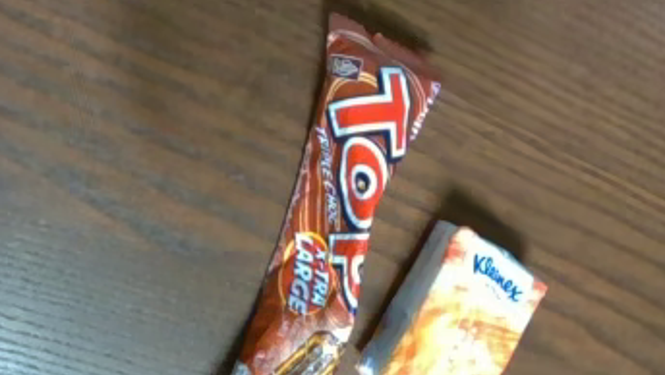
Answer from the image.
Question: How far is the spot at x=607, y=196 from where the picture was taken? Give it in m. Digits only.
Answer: 0.302

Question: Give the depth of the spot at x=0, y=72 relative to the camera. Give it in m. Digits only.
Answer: 0.220

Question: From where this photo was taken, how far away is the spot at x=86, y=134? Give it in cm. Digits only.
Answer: 23.0

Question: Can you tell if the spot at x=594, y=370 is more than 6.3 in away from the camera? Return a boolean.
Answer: True

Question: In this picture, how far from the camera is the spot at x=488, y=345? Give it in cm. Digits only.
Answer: 24.9

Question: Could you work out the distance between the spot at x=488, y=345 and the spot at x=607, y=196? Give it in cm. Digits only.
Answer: 10.6

